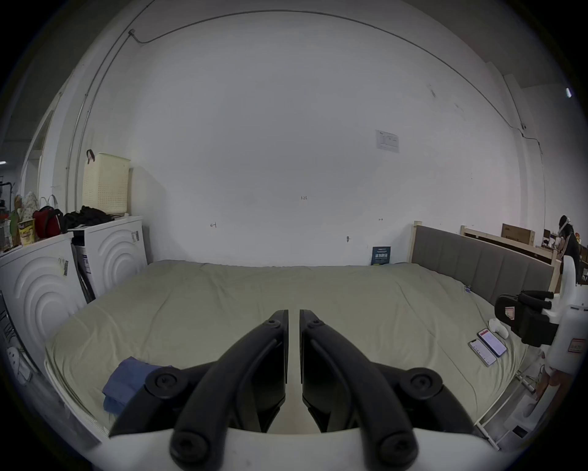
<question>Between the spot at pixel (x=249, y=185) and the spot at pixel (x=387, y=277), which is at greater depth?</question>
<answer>The spot at pixel (x=249, y=185).</answer>
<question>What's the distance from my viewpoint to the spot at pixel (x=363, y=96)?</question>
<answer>1.041m.</answer>
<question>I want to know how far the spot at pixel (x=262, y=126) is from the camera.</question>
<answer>1.059m.</answer>
